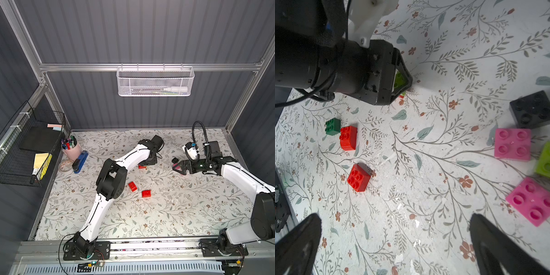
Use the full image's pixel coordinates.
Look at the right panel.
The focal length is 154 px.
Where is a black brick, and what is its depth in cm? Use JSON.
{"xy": [532, 109], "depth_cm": 16.6}
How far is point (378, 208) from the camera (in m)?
0.271
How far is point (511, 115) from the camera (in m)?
0.192
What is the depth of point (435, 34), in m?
0.284
